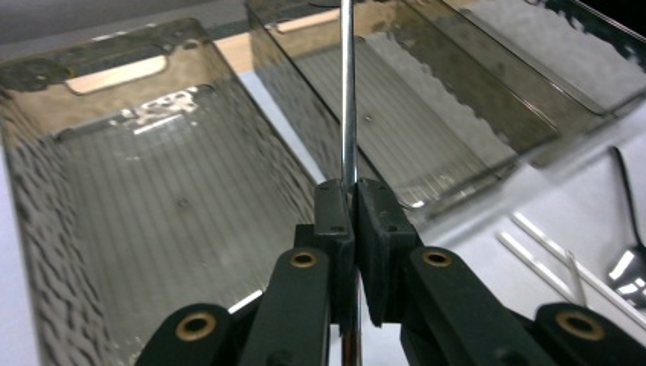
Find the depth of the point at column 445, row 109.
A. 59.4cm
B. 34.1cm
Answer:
B.
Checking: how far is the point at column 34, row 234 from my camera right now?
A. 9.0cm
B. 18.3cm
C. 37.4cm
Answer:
B.
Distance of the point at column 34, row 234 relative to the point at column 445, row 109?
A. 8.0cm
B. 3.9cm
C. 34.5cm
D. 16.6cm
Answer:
C.
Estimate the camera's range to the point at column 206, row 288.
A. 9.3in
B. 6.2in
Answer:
A.
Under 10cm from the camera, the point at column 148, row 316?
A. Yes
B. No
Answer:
B.
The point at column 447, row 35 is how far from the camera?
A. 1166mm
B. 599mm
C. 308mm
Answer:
C.
